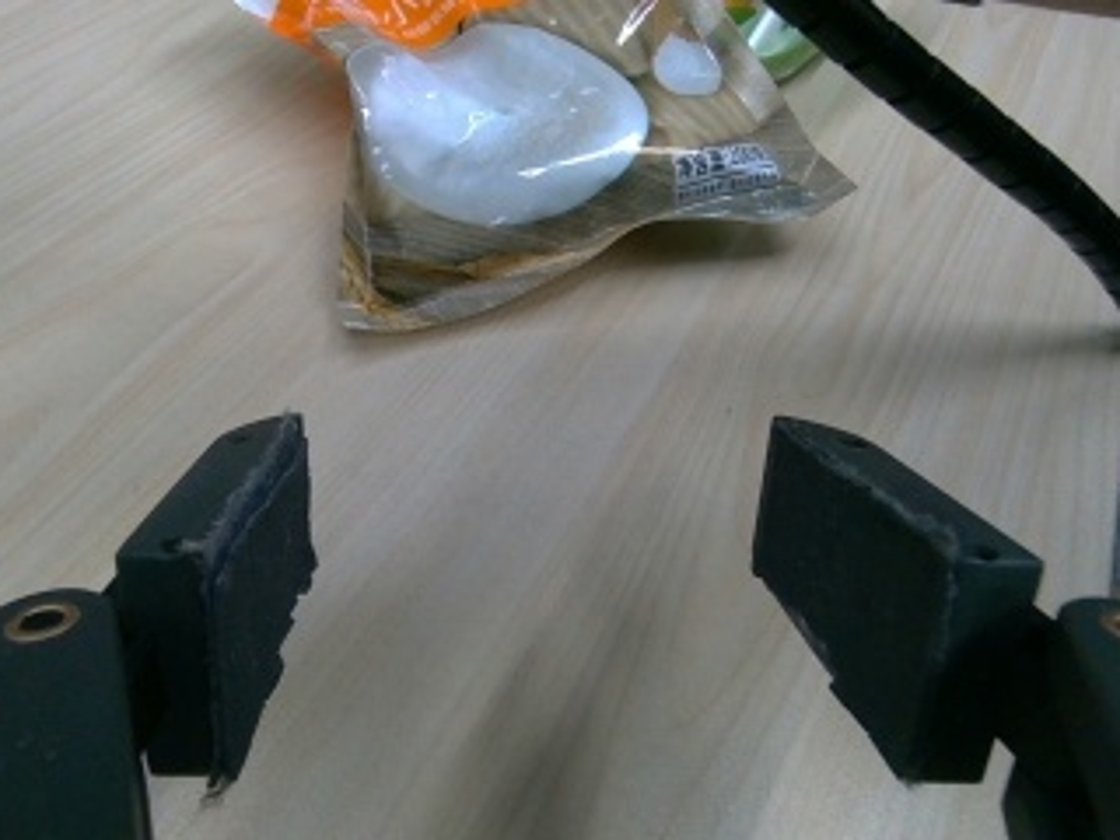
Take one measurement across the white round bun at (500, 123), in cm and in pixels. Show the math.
Physical size: about 8.1 cm
Edge pixels: (365, 149), (637, 98)
Apparent size = sqrt((637 - 365)^2 + (149 - 98)^2) = 277 px
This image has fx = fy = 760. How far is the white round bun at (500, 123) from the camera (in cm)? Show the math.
Depth = focal length * physical size / apparent size = 760 * 8.1 / 277 = 22.2 cm
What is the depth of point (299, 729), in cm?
14.6
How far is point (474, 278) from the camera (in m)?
0.212
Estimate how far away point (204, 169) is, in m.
0.261
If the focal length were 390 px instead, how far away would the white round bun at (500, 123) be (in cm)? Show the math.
Depth = focal length * physical size / apparent size = 390 * 8.1 / 277 = 11.4 cm
